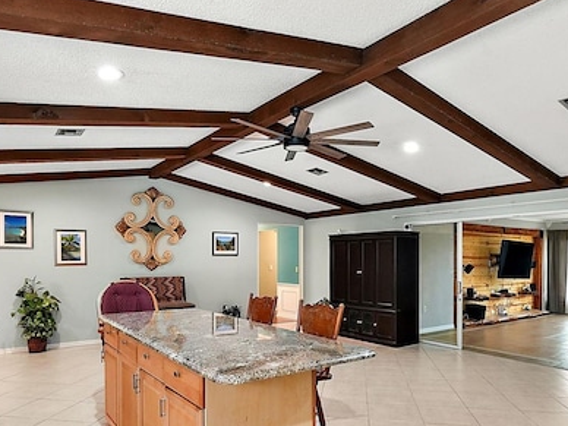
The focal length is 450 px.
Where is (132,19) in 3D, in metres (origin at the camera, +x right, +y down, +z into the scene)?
(-0.80, -1.01, 2.47)

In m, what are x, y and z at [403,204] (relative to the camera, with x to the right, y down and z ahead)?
(1.98, -0.13, 7.56)

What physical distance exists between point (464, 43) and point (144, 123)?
107 inches

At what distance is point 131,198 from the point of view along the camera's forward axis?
782 centimetres

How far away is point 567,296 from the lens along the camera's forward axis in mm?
10366

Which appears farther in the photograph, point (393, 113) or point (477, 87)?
point (393, 113)

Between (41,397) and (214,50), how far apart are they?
3.84m

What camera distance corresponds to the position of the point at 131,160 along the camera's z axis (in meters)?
6.34

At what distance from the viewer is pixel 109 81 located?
11.3ft

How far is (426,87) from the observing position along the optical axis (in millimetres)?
3922

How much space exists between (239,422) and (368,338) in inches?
225

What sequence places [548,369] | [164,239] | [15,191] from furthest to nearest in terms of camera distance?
1. [164,239]
2. [15,191]
3. [548,369]

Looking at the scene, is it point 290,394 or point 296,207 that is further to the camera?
point 296,207

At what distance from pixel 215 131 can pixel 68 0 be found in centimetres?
302

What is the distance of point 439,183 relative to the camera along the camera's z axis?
21.2ft

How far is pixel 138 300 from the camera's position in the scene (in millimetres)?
4595

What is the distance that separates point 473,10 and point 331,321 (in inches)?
82.5

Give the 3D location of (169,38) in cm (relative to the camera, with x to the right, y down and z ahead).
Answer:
(-64, -95, 258)

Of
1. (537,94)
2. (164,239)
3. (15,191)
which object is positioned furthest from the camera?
(164,239)

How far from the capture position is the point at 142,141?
5.62 m

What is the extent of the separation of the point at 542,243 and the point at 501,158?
6.94 metres

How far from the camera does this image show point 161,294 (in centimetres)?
780

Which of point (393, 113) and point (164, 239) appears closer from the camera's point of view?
point (393, 113)
